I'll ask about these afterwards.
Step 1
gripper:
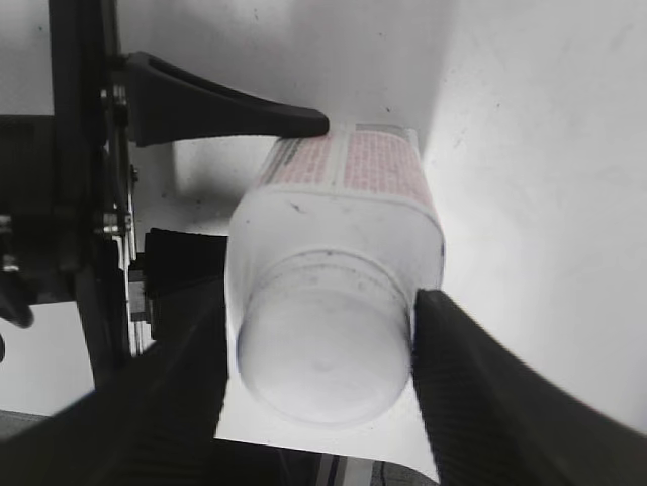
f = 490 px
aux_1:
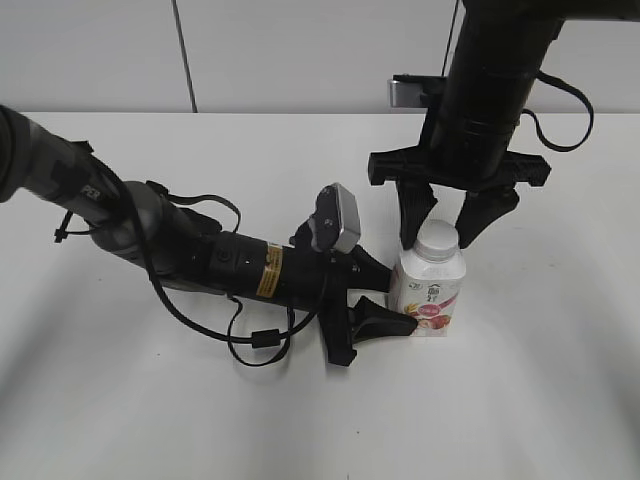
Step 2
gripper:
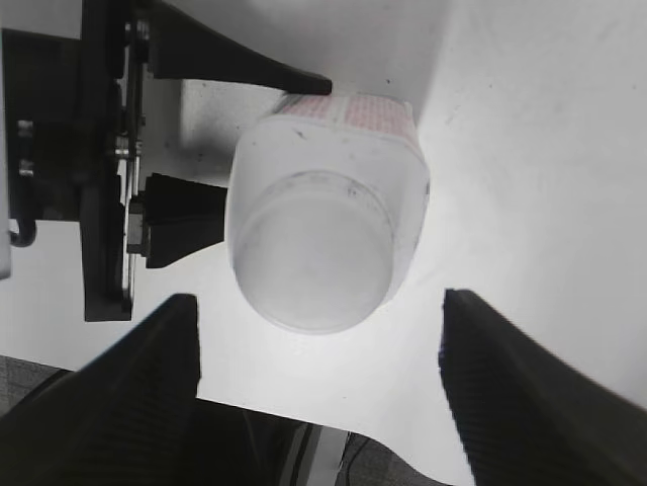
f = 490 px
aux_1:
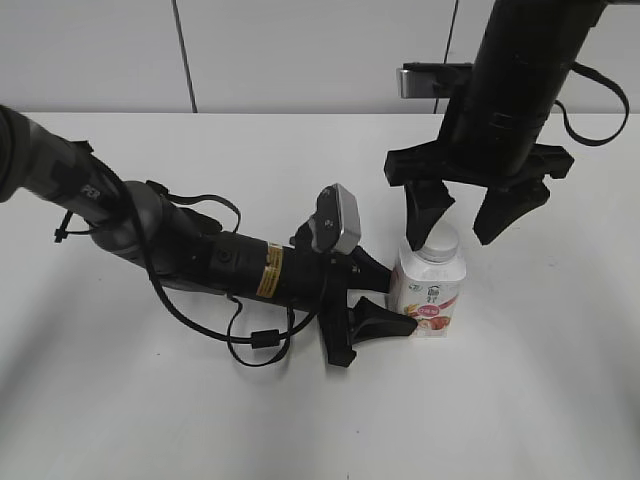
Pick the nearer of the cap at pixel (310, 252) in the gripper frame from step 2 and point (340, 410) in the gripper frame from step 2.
The cap at pixel (310, 252) in the gripper frame from step 2
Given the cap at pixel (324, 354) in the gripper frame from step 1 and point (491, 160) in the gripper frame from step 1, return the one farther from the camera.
Point (491, 160) in the gripper frame from step 1
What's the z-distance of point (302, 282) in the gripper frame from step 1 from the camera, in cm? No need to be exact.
10 cm
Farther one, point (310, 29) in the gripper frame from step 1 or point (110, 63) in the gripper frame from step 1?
Point (310, 29) in the gripper frame from step 1
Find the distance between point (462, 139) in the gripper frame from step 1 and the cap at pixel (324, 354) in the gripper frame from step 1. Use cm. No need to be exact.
13 cm
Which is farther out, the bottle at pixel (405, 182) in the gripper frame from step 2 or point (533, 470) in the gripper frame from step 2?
The bottle at pixel (405, 182) in the gripper frame from step 2
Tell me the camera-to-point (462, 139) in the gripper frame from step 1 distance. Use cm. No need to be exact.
21 cm
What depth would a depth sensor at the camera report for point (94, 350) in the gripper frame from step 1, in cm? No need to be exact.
19 cm
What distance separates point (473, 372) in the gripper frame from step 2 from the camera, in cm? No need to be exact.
10 cm
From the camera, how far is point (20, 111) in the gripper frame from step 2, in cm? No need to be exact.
15 cm
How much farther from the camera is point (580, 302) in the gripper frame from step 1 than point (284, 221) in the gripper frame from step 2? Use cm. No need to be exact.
12 cm
